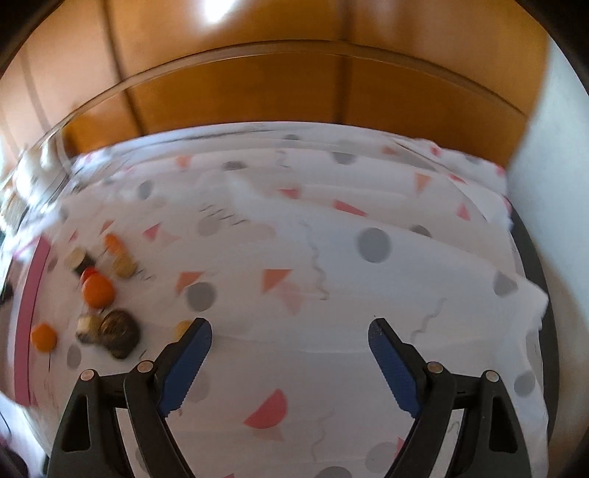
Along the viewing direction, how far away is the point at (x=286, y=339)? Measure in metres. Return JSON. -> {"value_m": 0.174}
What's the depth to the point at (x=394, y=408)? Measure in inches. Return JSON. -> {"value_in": 5.4}
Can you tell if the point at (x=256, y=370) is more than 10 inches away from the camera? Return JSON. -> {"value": false}
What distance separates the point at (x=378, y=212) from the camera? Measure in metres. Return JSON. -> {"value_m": 0.238}
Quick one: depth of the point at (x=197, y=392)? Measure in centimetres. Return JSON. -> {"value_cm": 14.9}
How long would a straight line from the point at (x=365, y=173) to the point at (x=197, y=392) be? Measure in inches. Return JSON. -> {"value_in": 11.1}
